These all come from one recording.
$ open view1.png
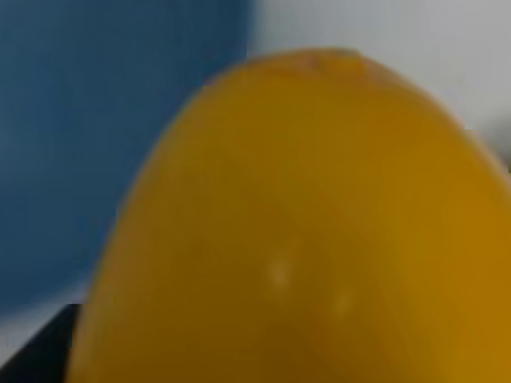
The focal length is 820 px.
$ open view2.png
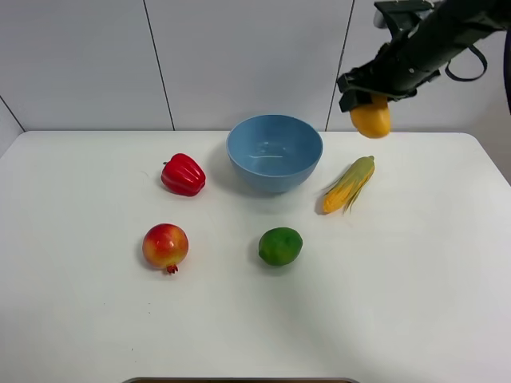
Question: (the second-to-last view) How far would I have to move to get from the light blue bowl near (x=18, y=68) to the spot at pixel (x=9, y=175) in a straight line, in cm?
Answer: Around 4.1 centimeters.

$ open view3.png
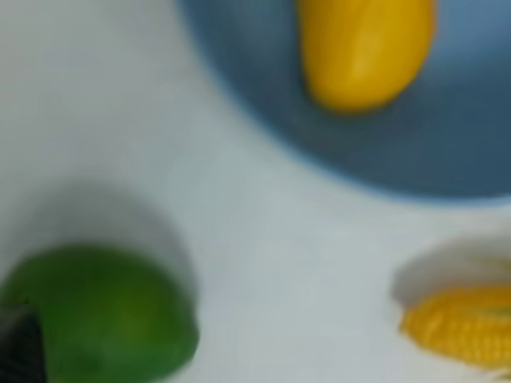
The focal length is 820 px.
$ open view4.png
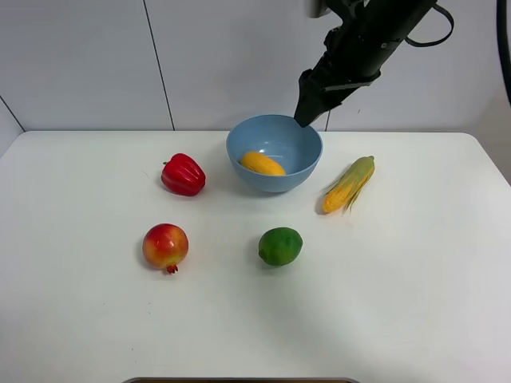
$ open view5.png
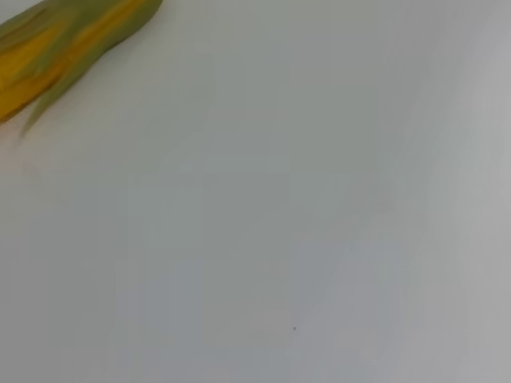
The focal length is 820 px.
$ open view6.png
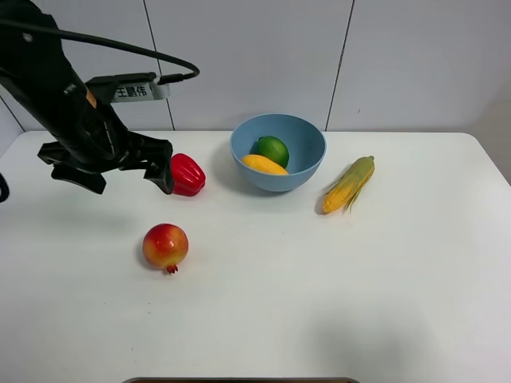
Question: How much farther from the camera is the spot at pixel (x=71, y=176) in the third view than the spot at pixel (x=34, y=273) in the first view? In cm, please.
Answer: 6.2 centimeters.

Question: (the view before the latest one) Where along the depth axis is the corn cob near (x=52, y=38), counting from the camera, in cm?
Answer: Around 47.0 centimeters.

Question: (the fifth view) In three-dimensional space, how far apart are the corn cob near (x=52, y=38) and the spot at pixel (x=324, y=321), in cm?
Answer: Around 22.4 centimeters.

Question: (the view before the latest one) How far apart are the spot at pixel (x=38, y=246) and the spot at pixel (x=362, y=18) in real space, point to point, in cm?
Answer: Around 24.9 centimeters.

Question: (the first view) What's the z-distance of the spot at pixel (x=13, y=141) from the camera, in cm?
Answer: Around 31.8 centimeters.

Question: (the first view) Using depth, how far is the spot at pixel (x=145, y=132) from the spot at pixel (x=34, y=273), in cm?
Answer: Around 6.4 centimeters.

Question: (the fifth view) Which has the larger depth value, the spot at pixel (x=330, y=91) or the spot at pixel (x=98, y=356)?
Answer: The spot at pixel (x=330, y=91).

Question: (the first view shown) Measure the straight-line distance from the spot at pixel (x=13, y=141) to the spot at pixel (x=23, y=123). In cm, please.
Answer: Around 0.8 centimeters.

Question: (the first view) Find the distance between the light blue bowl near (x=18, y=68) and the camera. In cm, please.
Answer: Around 32.0 centimeters.

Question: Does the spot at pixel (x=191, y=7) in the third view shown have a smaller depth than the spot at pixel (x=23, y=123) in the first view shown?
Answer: Yes.

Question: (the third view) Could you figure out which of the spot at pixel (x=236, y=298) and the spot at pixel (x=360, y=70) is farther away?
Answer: The spot at pixel (x=236, y=298).

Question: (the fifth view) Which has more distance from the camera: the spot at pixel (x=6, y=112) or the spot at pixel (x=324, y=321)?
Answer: The spot at pixel (x=6, y=112).

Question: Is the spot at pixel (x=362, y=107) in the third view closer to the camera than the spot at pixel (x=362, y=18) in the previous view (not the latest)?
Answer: Yes.

